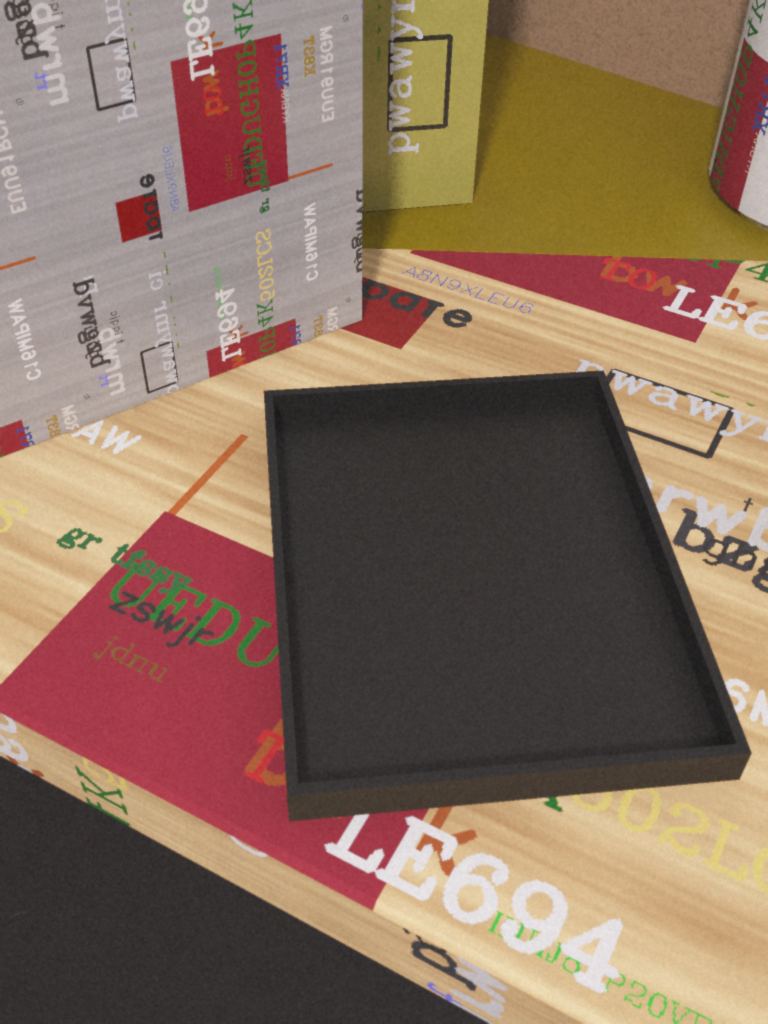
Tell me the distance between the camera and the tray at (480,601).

0.303 metres

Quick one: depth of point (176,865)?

1.023 metres

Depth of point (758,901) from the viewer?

0.249 metres

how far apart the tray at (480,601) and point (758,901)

0.100 metres

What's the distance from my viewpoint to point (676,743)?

0.273 metres

